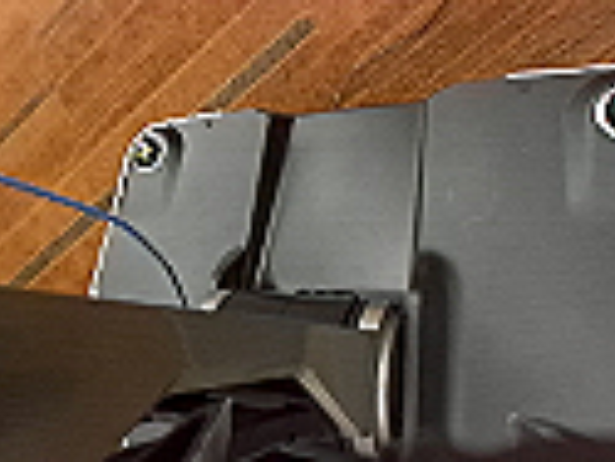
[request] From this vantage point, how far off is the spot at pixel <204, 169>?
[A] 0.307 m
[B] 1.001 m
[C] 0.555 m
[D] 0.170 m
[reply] C
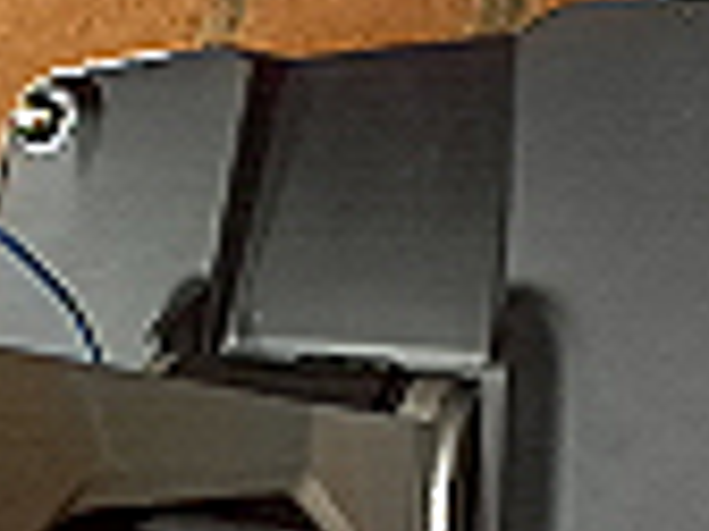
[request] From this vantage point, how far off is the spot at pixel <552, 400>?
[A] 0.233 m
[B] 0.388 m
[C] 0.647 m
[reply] B
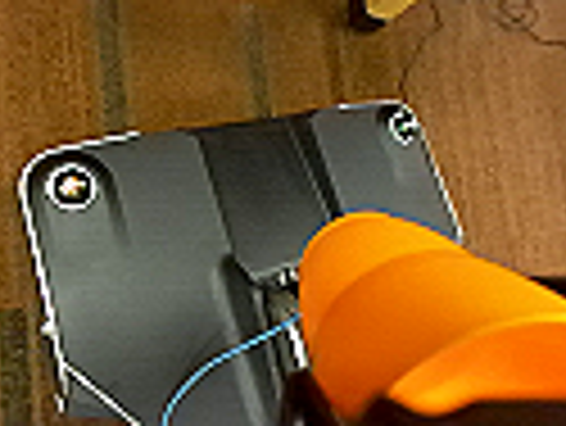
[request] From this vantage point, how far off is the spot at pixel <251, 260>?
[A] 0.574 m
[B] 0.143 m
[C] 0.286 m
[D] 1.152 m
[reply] A
